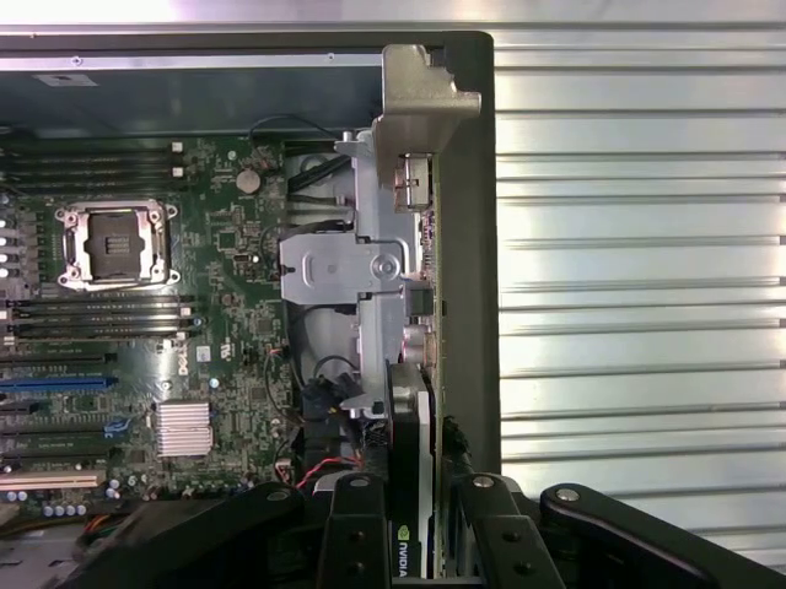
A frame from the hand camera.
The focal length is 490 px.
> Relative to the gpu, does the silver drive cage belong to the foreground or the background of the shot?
the background
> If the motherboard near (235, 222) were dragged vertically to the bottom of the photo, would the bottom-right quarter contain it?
no
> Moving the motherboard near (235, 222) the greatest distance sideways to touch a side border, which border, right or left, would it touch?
right
